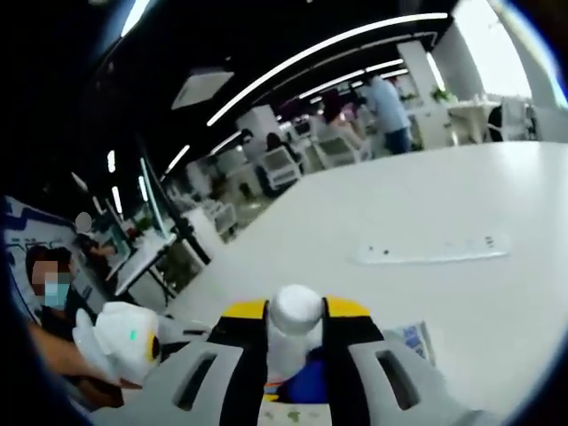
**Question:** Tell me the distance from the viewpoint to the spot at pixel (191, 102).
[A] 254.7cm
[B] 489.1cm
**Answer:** [A] 254.7cm

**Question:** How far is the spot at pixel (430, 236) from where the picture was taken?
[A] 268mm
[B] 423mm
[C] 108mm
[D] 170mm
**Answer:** [A] 268mm

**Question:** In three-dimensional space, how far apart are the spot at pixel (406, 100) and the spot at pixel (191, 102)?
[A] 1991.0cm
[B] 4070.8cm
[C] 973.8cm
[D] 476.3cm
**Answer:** [D] 476.3cm

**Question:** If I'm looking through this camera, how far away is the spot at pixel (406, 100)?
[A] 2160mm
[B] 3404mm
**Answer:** [B] 3404mm

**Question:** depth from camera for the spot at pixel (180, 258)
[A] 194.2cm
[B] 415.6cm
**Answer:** [A] 194.2cm

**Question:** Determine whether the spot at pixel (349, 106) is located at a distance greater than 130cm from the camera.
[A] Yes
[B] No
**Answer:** [A] Yes

